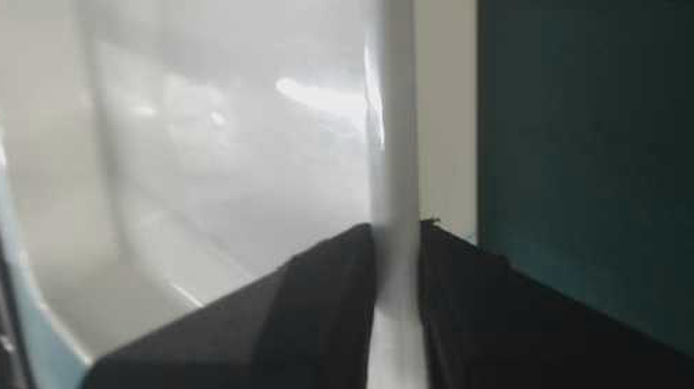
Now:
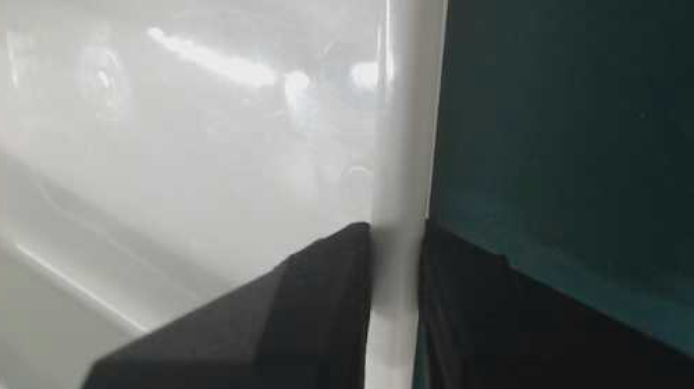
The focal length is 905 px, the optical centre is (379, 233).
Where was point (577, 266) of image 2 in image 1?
[685, 155]
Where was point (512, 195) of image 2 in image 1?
[611, 77]
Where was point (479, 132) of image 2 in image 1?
[573, 7]
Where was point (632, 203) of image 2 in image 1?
out of view
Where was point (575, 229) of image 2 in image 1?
[679, 109]
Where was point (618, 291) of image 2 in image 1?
out of view
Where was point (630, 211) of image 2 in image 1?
out of view
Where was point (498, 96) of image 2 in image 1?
out of view
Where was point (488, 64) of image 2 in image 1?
out of view
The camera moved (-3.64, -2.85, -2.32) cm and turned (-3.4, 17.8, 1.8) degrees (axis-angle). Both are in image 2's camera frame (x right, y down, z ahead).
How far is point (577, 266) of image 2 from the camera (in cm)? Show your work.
In image 1: (685, 155)
Lens distortion: small
Corrected for the turn = (685, 155) rotated by (3.4, -17.8, -1.8) degrees = (391, 101)
Shift in x = 391 - 577 = -186 px
Pixels from centre = 391 - 379 = 12 px
Depth = (focal length * move right - pixels from centre * move ahead) / shift = (905 * (-3.64) - 12 * (-2.32)) / (-186) = (-3294.2 - (-27.84)) / (-186) = -3266.36 / (-186) = 17.6 cm
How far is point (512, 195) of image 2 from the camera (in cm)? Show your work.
In image 1: (611, 77)
Lens distortion: small
Corrected for the turn = (611, 77) rotated by (3.4, -17.8, -1.8) degrees = (320, 23)
Shift in x = 320 - 512 = -192 px
Pixels from centre = 320 - 379 = -59 px
Depth = (focal length * move right - pixels from centre * move ahead) / shift = (905 * (-3.64) - (-59) * (-2.32)) / (-192) = (-3294.2 - 136.88) / (-192) = -3431.08 / (-192) = 17.9 cm
